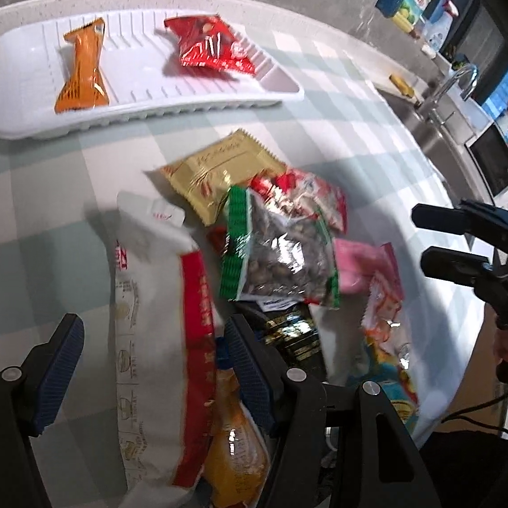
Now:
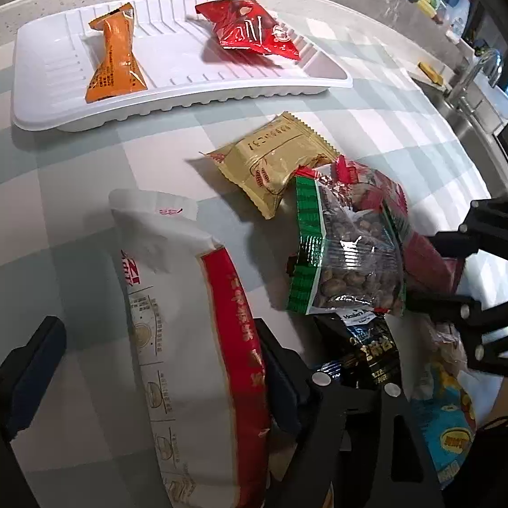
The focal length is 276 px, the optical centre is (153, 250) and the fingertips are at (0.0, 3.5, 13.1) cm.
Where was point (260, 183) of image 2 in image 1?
[204, 194]
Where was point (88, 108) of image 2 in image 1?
[57, 120]
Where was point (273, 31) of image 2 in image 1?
[231, 48]
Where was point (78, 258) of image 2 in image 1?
[41, 248]
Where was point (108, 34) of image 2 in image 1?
[78, 49]
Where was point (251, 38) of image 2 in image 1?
[209, 54]
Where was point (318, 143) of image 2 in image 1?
[266, 158]
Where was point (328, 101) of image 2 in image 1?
[279, 112]
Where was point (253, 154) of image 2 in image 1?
[201, 168]
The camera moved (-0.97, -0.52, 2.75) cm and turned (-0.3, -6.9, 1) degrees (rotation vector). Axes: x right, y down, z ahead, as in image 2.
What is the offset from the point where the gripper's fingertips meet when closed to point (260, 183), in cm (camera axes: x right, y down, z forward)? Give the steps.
In image 1: (204, 194)
Lens distortion: too large to triangulate
Depth by eye ≈ 13.9 cm
Right of the camera ≈ 5.8 cm
Down from the camera ≈ -3.6 cm
Offset = (right, down, depth) - fingertips = (5.8, -3.6, 13.9) - (0.0, 3.5, 13.1) = (5.8, -7.1, 0.8) cm
Would the fingertips close on that exact spot? no
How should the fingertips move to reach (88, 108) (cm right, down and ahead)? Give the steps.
In image 1: (57, 120)
Lens distortion: too large to triangulate
Depth by eye ≈ 13.8 cm
Right of the camera ≈ -3.6 cm
Down from the camera ≈ -8.0 cm
Offset = (right, down, depth) - fingertips = (-3.6, -8.0, 13.8) - (0.0, 3.5, 13.1) = (-3.6, -11.5, 0.7) cm
Would the fingertips close on that exact spot? no
